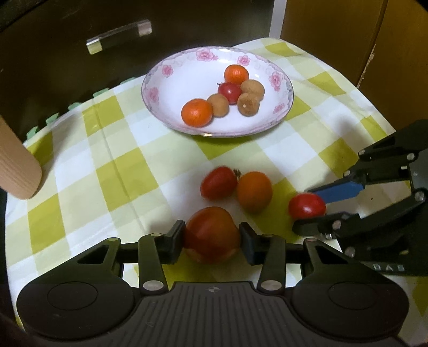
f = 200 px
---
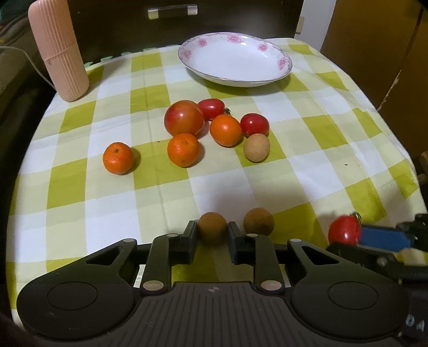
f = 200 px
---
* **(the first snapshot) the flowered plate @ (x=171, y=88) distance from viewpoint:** 23.8 centimeters
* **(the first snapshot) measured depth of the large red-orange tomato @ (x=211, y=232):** 12.6 centimeters
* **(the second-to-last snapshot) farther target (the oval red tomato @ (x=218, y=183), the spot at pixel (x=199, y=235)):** the oval red tomato @ (x=218, y=183)
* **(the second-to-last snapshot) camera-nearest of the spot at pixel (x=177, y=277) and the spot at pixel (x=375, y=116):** the spot at pixel (x=177, y=277)
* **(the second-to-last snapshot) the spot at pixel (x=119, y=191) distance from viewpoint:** 18.1 centimeters
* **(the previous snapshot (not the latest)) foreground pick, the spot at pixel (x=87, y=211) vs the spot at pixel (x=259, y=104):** the spot at pixel (x=87, y=211)
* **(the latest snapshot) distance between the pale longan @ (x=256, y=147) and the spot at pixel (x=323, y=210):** 9.7 centimeters
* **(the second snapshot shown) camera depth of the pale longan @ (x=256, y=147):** 19.5 centimeters
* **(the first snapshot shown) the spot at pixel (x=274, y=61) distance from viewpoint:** 28.5 centimeters
